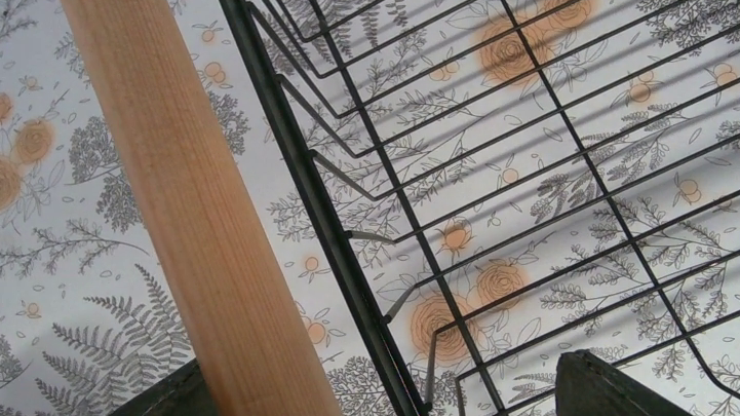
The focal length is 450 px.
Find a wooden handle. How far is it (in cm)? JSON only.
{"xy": [280, 414], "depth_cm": 7.4}
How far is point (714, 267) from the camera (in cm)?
24.5
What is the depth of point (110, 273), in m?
0.29
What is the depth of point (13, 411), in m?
0.29
